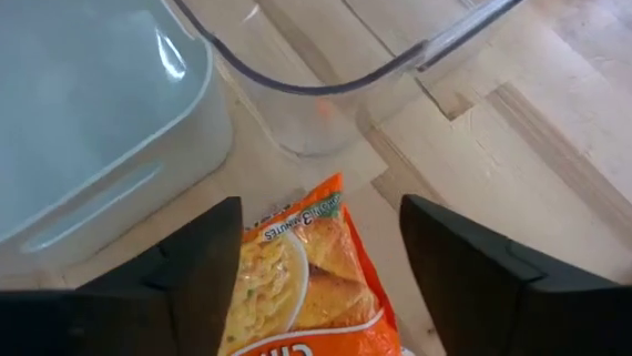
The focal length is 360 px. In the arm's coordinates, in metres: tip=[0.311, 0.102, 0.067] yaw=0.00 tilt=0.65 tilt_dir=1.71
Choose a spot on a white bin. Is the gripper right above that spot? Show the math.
White bin: at (53, 101)
Where the gripper would land: (331, 230)
Gap right in the image: about -0.163 m
Gap up in the image: about 0.078 m
Image right, in the arm's axes = (cos(yaw), sin(yaw)) = (cos(0.00), sin(0.00)) = (1.000, 0.000)
Image up, in the arm's axes = (-sin(yaw), cos(yaw)) = (0.000, 1.000)
Move = gap right * image right + gap up * image up = -0.163 * (1.000, 0.000) + 0.078 * (0.000, 1.000) = (-0.163, 0.078) m
Target = tip + move = (0.311, 0.102) + (-0.163, 0.078) = (0.148, 0.180) m
Distance to move = sqrt((-0.163)^2 + 0.078^2) = 0.181 m
Lined up (within 0.02 m)? 0.181 >= 0.02, so no
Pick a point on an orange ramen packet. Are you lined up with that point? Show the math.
Orange ramen packet: at (303, 288)
Where the gripper would land: (331, 230)
Gap right in the image: about -0.012 m
Gap up in the image: about -0.024 m
Image right, in the arm's axes = (cos(yaw), sin(yaw)) = (cos(0.00), sin(0.00)) = (1.000, 0.000)
Image up, in the arm's axes = (-sin(yaw), cos(yaw)) = (0.000, 1.000)
Move = gap right * image right + gap up * image up = -0.012 * (1.000, 0.000) + (-0.024) * (0.000, 1.000) = (-0.012, -0.024) m
Target = tip + move = (0.311, 0.102) + (-0.012, -0.024) = (0.299, 0.078) m
Distance to move = sqrt((-0.012)^2 + (-0.024)^2) = 0.027 m
Lined up (within 0.02 m)? 0.027 >= 0.02, so no
